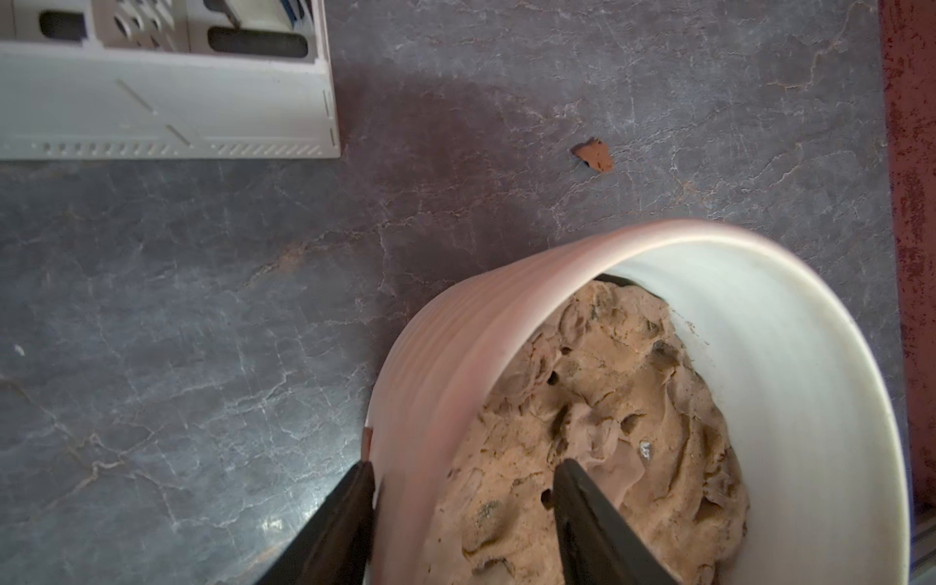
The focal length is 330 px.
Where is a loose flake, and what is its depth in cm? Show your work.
Position in the image: (593, 154)
Edge pixels: (581, 143), (613, 167)
Apparent size = sqrt((613 - 581)^2 + (167 - 143)^2) = 40 px
Actual size: about 3.7 cm
Depth = focal length * actual size / apparent size = 330 * 3.7 / 40 = 30.5 cm
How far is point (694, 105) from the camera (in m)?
0.335
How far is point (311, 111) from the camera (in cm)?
17.5
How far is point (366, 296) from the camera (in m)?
0.235
